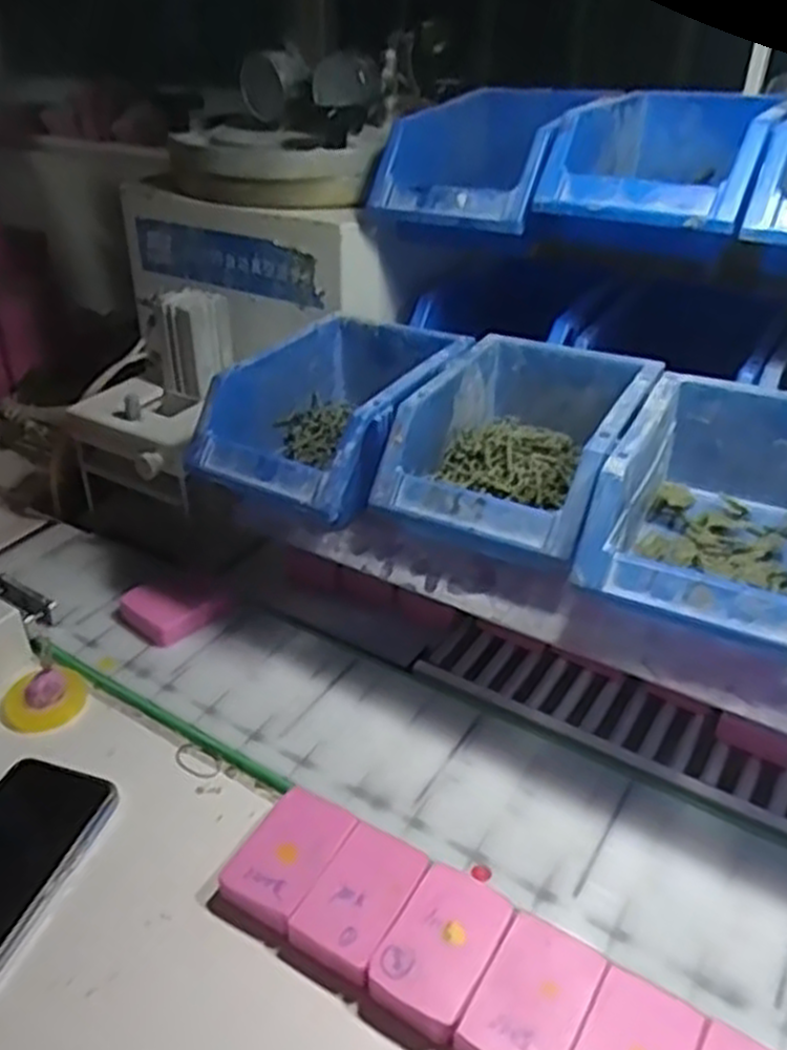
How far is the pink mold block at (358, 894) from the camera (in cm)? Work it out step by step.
Edges: (392, 836), (320, 964)
True size: about 7.4 cm
Apparent size = sqrt((392 - 320)^2 + (964 - 836)^2) = 147 px
Focal length: about 830 px
Distance = focal length * true size / apparent size = 830 * 7.4 / 147 = 41.8 cm
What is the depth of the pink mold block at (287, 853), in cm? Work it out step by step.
Edges: (321, 797), (247, 914)
True size: about 7.3 cm
Apparent size = sqrt((321 - 247)^2 + (914 - 797)^2) = 138 px
Distance = focal length * true size / apparent size = 830 * 7.3 / 138 = 43.9 cm
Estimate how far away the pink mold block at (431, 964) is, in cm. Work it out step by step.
Edges: (472, 877), (401, 1019)
True size: about 7.6 cm
Apparent size = sqrt((472 - 401)^2 + (1019 - 877)^2) = 159 px
Distance = focal length * true size / apparent size = 830 * 7.6 / 159 = 39.7 cm
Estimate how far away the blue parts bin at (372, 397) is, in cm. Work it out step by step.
Edges: (388, 323), (262, 515)
True size: about 15.6 cm
Apparent size = sqrt((388 - 262)^2 + (515 - 323)^2) = 230 px
Distance = focal length * true size / apparent size = 830 * 15.6 / 230 = 56.3 cm
